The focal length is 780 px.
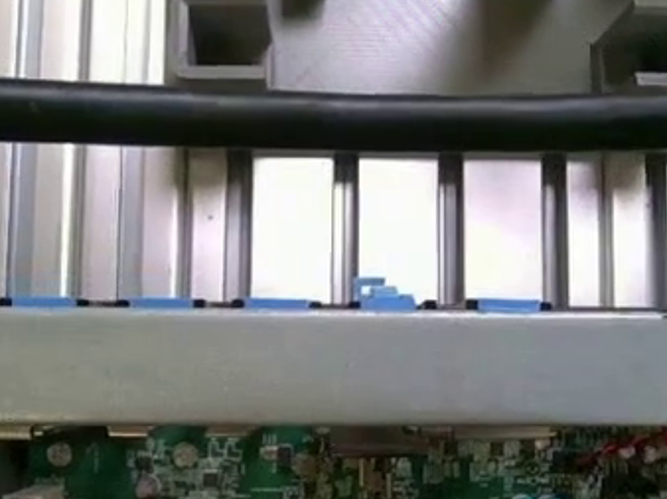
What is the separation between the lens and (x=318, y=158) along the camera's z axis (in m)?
0.29

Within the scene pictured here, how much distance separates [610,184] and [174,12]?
0.555 feet

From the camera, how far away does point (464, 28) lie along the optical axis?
0.978 feet

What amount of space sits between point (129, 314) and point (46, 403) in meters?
0.02

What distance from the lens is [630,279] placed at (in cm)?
29.1

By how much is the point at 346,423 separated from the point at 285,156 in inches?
7.60

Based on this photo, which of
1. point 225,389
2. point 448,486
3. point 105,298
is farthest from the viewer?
point 105,298

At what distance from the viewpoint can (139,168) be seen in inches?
11.38

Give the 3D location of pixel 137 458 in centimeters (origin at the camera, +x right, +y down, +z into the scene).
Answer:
(-6.5, 7.0, 25.3)

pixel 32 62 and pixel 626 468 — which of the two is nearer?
pixel 626 468

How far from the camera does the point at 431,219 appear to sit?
0.29 meters

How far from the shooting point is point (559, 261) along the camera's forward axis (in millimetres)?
291

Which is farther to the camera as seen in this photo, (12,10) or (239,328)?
(12,10)

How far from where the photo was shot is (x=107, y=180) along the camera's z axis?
0.943ft

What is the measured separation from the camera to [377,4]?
0.978 ft

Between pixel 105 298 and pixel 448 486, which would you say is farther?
pixel 105 298

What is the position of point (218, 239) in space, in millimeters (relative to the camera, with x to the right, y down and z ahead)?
(-42, -3, 286)

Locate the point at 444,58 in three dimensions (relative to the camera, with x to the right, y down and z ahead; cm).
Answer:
(4.2, -7.1, 29.6)

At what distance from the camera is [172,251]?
28.4cm

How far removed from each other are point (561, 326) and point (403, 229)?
0.586 ft

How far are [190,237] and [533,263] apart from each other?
0.417 ft

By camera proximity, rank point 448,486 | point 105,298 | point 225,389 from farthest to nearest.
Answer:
point 105,298
point 448,486
point 225,389

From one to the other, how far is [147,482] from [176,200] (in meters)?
0.10
